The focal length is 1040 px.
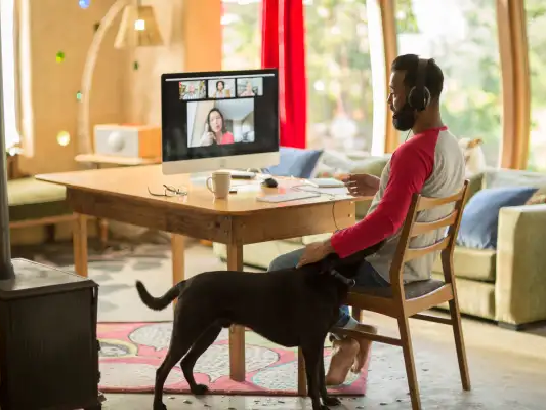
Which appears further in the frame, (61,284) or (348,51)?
(348,51)

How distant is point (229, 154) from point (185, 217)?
60 centimetres

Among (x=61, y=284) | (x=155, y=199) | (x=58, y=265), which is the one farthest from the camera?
(x=58, y=265)

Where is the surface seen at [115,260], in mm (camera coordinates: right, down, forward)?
(-1035, 366, 6817)

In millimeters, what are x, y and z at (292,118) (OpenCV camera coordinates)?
(139, -620, 7437)

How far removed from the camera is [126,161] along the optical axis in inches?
280

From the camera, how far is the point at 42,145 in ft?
24.9

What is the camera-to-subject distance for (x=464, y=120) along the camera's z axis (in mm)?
6855

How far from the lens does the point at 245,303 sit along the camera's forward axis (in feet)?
12.3

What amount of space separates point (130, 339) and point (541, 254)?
80.9 inches

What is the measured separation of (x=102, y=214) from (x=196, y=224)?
2.36ft

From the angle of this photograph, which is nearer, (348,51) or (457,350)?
(457,350)

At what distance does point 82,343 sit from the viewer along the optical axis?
12.3 feet

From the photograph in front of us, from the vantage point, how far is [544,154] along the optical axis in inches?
251

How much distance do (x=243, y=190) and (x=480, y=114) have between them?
2.59 m

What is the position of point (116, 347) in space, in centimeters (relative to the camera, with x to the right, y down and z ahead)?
(-73, 66, 481)

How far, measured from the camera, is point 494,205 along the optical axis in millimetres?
5406

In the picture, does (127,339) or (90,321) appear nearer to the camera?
(90,321)

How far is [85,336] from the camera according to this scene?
3744 millimetres

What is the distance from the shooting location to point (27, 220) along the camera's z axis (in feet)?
22.3

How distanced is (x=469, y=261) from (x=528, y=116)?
4.80 feet

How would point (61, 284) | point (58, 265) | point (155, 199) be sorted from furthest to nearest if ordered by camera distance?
point (58, 265) > point (155, 199) > point (61, 284)

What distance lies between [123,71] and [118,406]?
4293 mm
